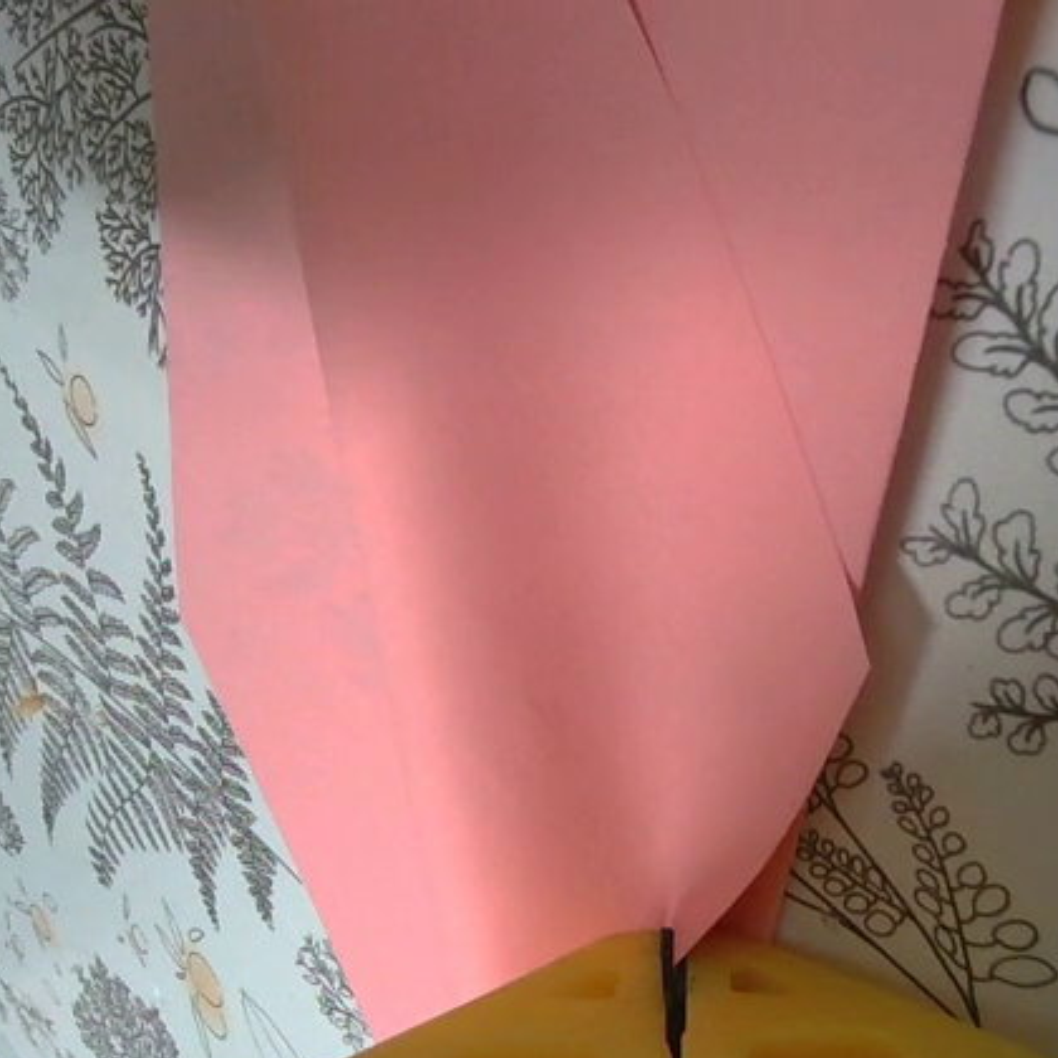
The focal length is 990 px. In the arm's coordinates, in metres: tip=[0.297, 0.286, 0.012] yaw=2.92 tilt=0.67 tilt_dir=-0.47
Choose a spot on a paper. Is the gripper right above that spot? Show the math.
Paper: at (532, 454)
Spot straight below the gripper: (687, 967)
Gap right in the image ≈ -0.012 m
Gap up in the image ≈ 0.049 m
Image right, in the arm's axes = (cos(yaw), sin(yaw)) = (cos(2.92), sin(2.92)) = (-0.976, 0.220)
Image up, in the arm's axes = (-sin(yaw), cos(yaw)) = (-0.220, -0.976)
Move = gap right × image right + gap up × image up = -0.012 × (-0.976, 0.220) + 0.049 × (-0.220, -0.976) = (0.001, -0.050) m
New position = tip + move = (0.297, 0.286) + (0.001, -0.050) = (0.298, 0.236) m
Length of the move = √(0.001² + (-0.050)²) = 0.050 m
Lined up (within 0.02 m)? 0.050 ≥ 0.02, so no
